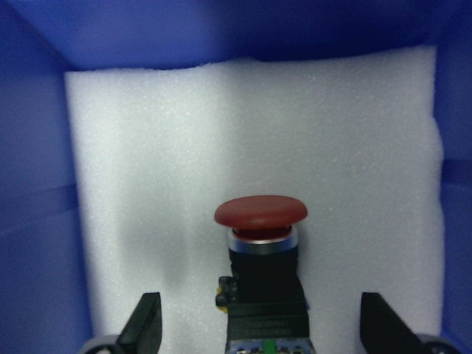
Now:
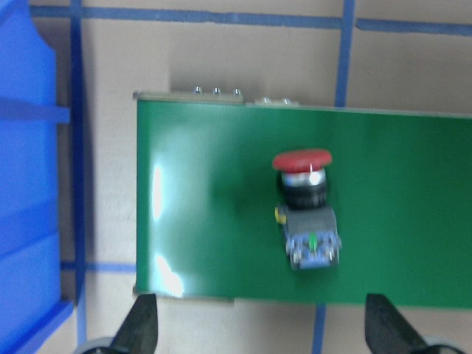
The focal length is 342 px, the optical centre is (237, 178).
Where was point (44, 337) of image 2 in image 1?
out of view
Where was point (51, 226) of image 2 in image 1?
out of view
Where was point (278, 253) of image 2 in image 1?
out of view
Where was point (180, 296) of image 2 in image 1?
out of view
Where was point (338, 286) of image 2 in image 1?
out of view
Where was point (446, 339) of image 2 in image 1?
out of view
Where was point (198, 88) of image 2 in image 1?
out of view
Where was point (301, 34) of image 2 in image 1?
out of view
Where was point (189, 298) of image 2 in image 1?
out of view
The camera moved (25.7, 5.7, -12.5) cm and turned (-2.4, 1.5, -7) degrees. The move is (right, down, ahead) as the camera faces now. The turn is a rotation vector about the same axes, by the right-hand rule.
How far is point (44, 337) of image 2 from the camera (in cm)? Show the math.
Same point in image 1: out of view, so can't triangulate
Estimated depth ≈ 29.3 cm
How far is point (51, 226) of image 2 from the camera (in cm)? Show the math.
Same point in image 1: out of view, so can't triangulate
Estimated depth ≈ 31.6 cm
